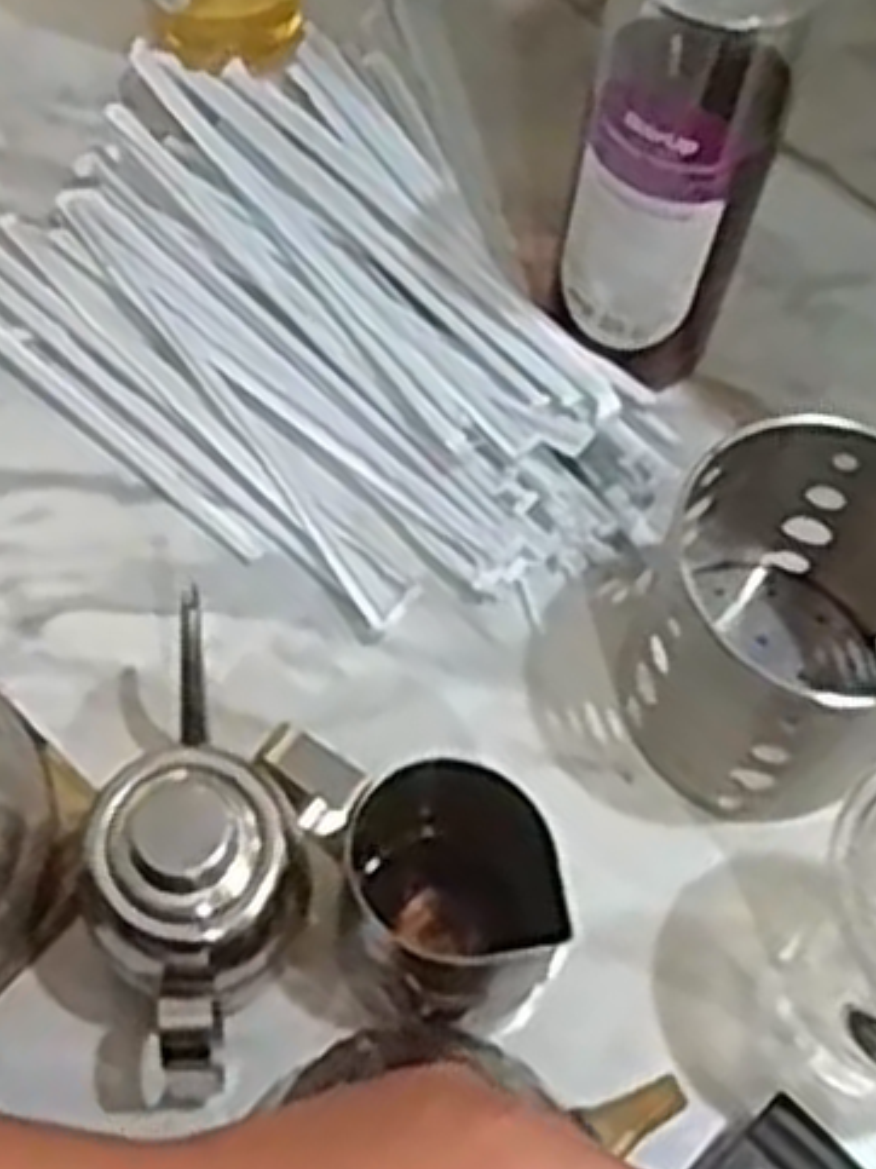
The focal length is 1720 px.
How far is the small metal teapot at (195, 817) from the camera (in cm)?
57.6
